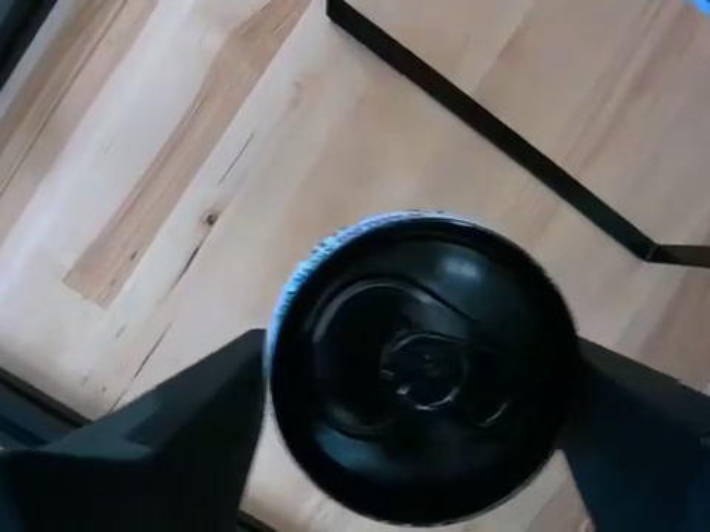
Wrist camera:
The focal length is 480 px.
At what distance from the camera does the point at (518, 337) appear, in cm? Digits only.
Answer:
8.5
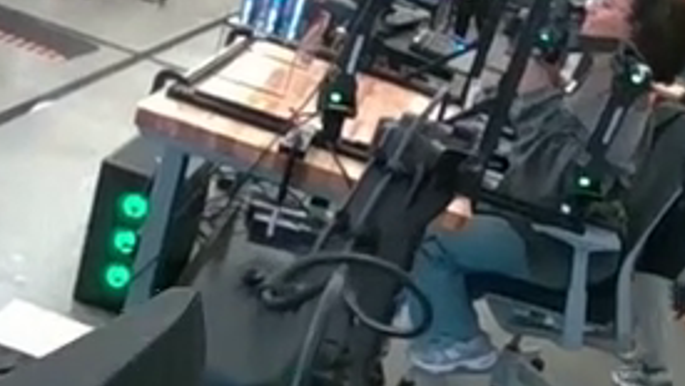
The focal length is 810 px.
At what distance from the camera does the point at (78, 61) appear, in cm? Digits only.
Answer:
467.2
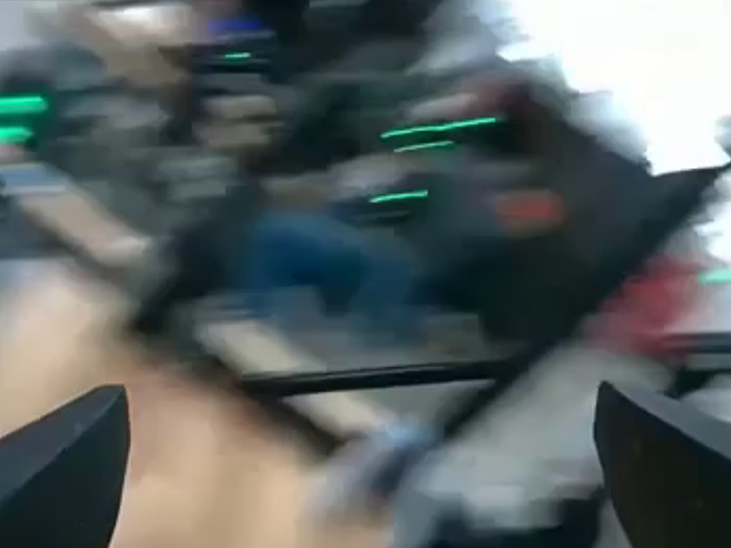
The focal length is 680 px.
At what distance from the camera does the point at (304, 500) appear, in cm? Digits only.
Answer:
75.7
